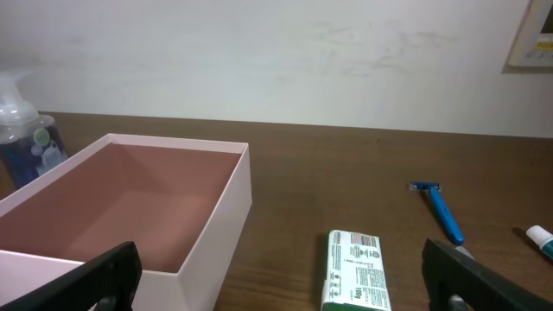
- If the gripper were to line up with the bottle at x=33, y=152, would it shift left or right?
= left
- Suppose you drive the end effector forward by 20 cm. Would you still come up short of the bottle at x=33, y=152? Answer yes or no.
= yes
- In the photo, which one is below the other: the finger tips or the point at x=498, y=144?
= the finger tips
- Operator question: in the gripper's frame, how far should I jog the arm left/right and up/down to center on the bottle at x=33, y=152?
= 32.7 cm left, 8.2 cm down
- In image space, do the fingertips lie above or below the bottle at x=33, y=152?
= below
